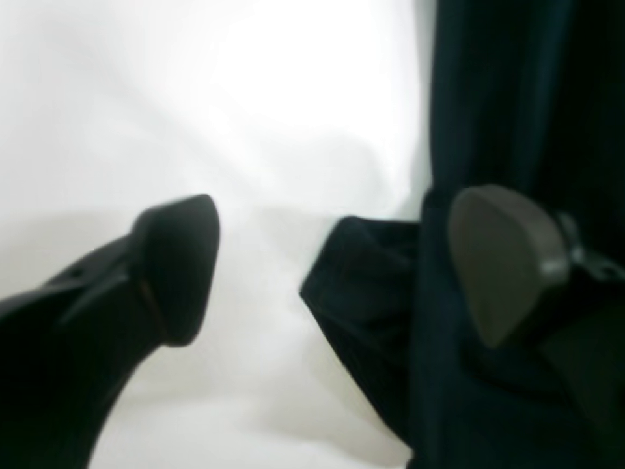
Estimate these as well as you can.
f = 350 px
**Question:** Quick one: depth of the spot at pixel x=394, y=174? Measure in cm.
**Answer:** about 16.6 centimeters

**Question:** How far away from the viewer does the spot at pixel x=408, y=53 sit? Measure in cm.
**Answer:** about 16.0 centimeters

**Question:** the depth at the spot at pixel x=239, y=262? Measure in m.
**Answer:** about 0.185 meters

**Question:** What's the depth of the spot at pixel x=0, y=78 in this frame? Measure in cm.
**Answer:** about 20.1 centimeters

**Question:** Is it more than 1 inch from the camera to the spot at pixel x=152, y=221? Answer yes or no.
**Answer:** yes

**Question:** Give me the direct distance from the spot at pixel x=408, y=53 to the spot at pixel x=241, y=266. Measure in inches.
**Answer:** about 5.1 inches

